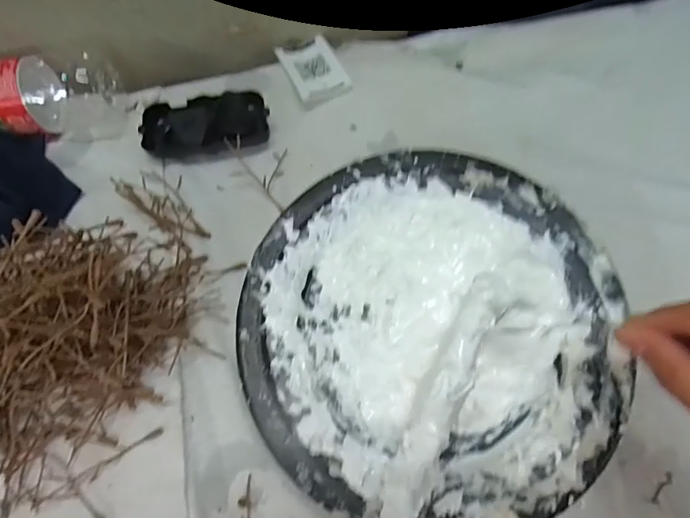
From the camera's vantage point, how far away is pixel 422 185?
346 millimetres

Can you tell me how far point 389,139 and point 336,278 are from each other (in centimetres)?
15.2

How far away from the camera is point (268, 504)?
1.039ft

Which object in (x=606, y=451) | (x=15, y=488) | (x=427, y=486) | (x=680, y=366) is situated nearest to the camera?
(x=680, y=366)

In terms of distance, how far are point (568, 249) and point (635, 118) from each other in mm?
202

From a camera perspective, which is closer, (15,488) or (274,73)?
(15,488)

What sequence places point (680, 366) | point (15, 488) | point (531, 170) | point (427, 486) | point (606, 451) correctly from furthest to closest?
point (531, 170)
point (15, 488)
point (606, 451)
point (427, 486)
point (680, 366)

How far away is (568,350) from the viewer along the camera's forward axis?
308 mm

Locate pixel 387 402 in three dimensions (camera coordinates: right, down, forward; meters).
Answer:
(0.030, 0.100, 0.311)

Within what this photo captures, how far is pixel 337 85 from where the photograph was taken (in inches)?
16.25

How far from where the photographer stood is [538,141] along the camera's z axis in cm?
42.2

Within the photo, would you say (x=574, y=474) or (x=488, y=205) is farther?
(x=488, y=205)

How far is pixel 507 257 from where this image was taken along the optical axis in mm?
329

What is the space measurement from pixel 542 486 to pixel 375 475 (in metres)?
0.105

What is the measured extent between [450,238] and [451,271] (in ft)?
0.084

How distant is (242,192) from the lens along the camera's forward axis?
15.39 inches

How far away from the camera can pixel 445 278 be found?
12.92 inches

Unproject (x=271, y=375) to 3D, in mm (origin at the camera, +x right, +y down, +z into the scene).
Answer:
(-51, 81, 307)

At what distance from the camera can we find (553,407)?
0.298 m

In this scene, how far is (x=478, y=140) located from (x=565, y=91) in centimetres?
11.1

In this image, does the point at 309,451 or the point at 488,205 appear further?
the point at 488,205

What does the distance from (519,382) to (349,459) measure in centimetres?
12.7

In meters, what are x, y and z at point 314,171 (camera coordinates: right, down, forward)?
(-0.027, -0.078, 0.398)
